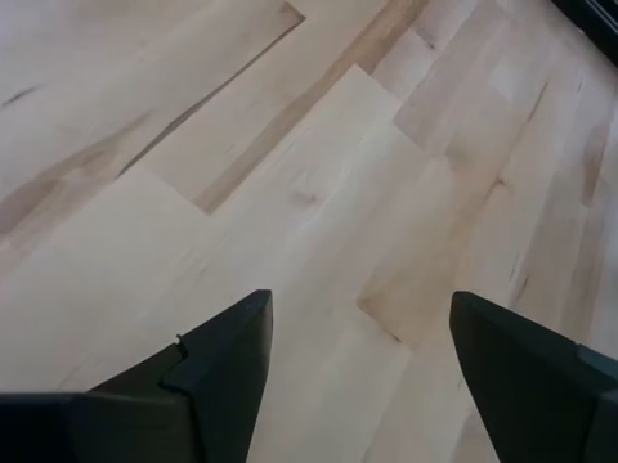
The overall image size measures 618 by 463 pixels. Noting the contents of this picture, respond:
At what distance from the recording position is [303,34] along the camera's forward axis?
0.276 metres

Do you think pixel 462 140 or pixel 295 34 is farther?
pixel 462 140

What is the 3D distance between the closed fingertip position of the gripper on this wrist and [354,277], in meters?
0.121

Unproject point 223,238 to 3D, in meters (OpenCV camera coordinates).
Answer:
(-0.042, 0.004, 0.209)

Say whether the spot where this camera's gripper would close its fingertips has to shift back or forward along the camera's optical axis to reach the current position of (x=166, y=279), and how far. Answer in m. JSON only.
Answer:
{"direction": "forward", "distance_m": 0.083}

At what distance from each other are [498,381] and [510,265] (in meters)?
0.223

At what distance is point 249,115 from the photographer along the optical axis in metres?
0.238

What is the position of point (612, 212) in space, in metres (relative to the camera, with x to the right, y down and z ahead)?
(0.262, -0.016, 0.346)

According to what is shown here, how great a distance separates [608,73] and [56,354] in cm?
53.8

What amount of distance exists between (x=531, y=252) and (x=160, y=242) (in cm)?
24.7

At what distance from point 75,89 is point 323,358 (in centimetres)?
17.9

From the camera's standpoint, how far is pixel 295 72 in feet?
0.859

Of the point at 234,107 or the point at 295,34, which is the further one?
the point at 295,34

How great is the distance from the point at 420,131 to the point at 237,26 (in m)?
0.137

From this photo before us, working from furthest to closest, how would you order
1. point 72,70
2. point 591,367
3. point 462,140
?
point 462,140 → point 72,70 → point 591,367

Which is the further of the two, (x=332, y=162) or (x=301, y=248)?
(x=332, y=162)

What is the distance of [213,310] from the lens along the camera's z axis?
19.5 centimetres

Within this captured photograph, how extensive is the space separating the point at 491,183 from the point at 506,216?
27 millimetres

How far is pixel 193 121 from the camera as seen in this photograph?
224 millimetres

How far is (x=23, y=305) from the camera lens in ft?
0.552

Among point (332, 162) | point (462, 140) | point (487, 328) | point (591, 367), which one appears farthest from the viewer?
point (462, 140)

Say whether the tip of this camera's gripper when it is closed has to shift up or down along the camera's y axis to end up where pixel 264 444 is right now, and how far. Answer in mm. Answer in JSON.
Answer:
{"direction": "down", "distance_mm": 74}

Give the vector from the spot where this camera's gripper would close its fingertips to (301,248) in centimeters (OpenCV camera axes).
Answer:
(-1.8, -1.1, 11.4)

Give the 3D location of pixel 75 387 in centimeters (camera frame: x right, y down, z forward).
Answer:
(-9.2, 6.2, 16.5)

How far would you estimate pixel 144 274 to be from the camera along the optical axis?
18.9cm

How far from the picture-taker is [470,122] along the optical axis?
31.2cm

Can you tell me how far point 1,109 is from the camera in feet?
0.623
